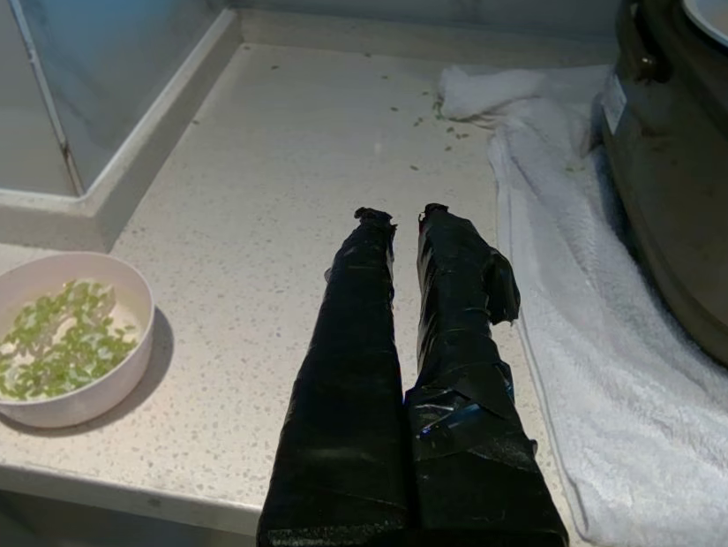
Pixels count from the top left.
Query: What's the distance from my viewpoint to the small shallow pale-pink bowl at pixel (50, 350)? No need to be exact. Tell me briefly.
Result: Estimated at 34 cm.
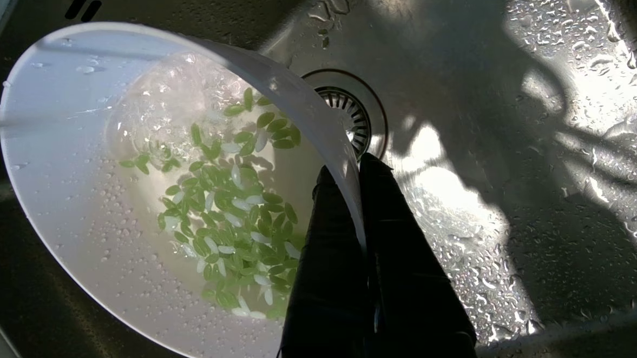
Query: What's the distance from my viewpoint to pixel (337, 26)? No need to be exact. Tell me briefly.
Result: Estimated at 29 cm.
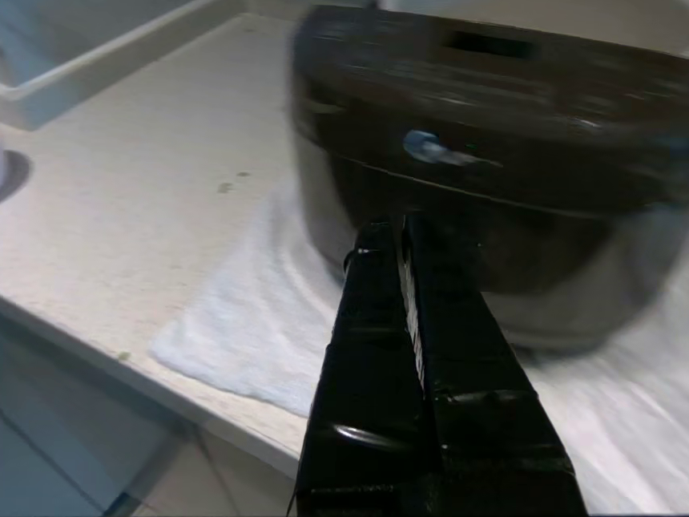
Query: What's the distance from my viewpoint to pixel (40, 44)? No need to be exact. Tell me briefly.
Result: Estimated at 58 cm.
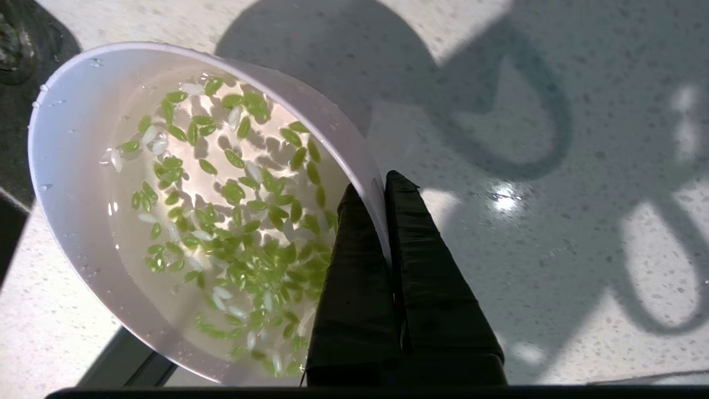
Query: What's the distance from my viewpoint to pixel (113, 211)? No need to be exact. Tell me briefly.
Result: Estimated at 16 cm.
